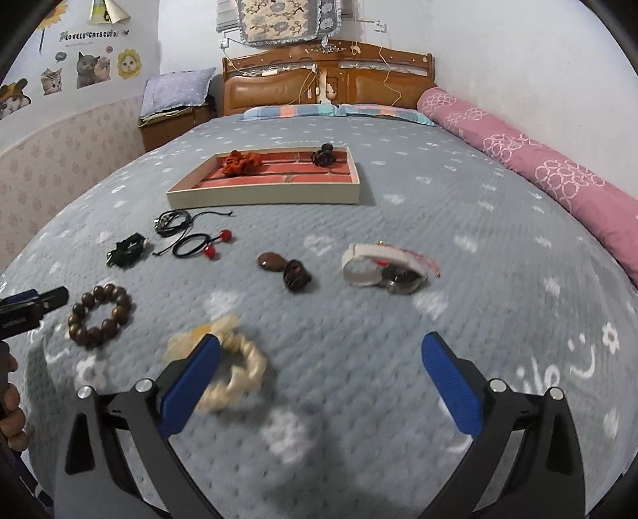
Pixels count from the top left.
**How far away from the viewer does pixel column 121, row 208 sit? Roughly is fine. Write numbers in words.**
forty centimetres

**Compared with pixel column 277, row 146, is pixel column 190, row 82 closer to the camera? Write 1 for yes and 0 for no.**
0

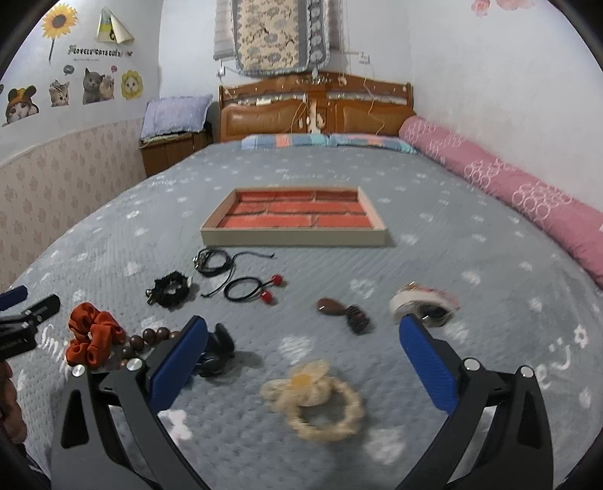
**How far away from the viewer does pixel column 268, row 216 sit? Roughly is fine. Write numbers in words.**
fifty centimetres

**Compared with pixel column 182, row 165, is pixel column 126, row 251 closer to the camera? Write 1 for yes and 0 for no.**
1

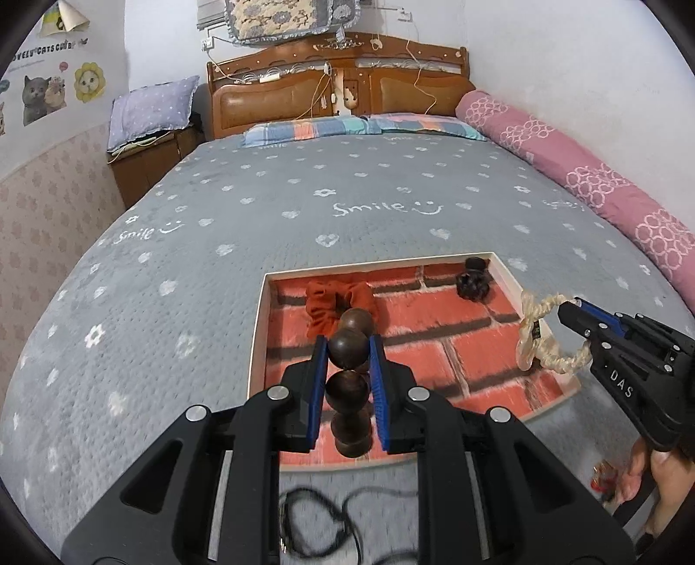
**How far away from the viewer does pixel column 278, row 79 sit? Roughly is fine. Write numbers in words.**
one hundred thirty centimetres

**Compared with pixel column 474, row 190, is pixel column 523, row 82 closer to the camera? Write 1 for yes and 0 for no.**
0

